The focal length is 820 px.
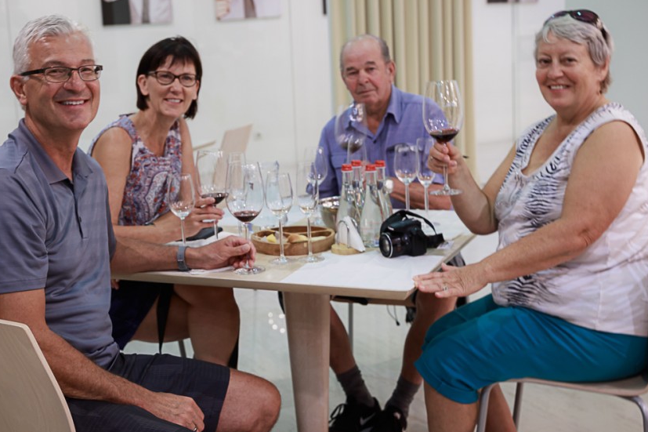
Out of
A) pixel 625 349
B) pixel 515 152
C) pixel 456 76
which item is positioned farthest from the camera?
pixel 456 76

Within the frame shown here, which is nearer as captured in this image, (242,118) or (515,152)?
(515,152)

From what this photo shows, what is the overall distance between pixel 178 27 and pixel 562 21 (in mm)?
3560

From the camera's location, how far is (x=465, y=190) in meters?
2.48

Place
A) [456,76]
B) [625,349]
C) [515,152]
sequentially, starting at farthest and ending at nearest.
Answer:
1. [456,76]
2. [515,152]
3. [625,349]

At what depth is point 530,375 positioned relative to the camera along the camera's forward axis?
2195mm

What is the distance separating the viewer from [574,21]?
2214 millimetres

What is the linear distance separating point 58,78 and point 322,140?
1452 millimetres

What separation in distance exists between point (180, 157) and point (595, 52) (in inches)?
52.6

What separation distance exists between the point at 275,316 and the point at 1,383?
9.27ft

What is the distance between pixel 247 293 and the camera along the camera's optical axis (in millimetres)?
4750

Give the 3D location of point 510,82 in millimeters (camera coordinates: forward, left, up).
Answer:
(6067, -1352, 970)

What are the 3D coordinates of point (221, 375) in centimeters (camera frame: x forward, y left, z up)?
(212, 26, -41)

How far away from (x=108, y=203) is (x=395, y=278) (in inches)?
30.2

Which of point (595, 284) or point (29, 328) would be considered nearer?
point (29, 328)

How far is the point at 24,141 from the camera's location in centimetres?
183

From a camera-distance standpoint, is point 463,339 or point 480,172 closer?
point 463,339

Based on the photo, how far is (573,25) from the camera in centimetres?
221

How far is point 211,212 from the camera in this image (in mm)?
2346

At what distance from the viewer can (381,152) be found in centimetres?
313

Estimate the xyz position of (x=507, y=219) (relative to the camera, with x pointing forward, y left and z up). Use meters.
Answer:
(2.35, -0.51, -0.01)

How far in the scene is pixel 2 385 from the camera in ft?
5.33

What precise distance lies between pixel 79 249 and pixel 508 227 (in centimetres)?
118
